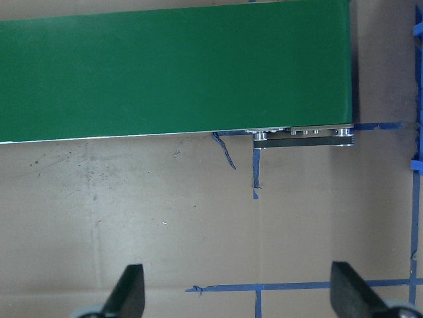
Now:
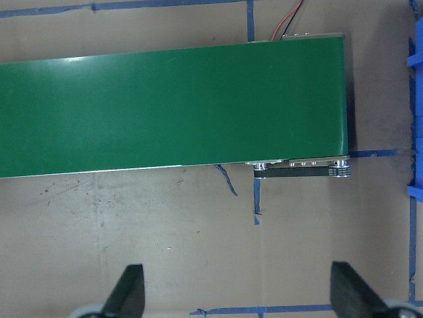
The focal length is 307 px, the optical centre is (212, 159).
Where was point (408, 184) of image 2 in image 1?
[412, 158]
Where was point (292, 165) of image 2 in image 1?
[294, 134]
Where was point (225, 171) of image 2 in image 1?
[223, 143]
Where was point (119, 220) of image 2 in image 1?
[112, 194]
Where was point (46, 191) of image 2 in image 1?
[36, 162]
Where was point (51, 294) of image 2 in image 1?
[42, 270]
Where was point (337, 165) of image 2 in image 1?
[340, 134]
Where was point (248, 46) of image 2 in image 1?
[250, 6]
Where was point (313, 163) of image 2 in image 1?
[316, 131]
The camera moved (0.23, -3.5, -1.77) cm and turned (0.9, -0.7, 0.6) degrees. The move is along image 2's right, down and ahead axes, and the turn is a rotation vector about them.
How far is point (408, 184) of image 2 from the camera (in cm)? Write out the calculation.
Same point in image 1: (412, 158)
Lens distortion: small
Without the rotation = (412, 158) rotated by (-0.9, 0.7, -0.6) degrees = (417, 161)
Shift in y = 161 - 184 = -23 px
Pixels from centre = 161 - 159 = 2 px
Depth = (focal length × move down - pixels from centre × move ahead) / shift = (307 × (-3.5) - 2 × (-1.77)) / (-23) = (-1074.5 - (-3.54)) / (-23) = -1070.96 / (-23) = 46.6 cm
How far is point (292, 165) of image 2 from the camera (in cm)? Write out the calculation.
Same point in image 1: (294, 134)
Lens distortion: small
Without the rotation = (294, 134) rotated by (-0.9, 0.7, -0.6) degrees = (298, 138)
Shift in y = 138 - 165 = -27 px
Pixels from centre = 138 - 159 = -21 px
Depth = (focal length × move down - pixels from centre × move ahead) / shift = (307 × (-3.5) - (-21) × (-1.77)) / (-27) = (-1074.5 - 37.17) / (-27) = -1111.67 / (-27) = 41.2 cm
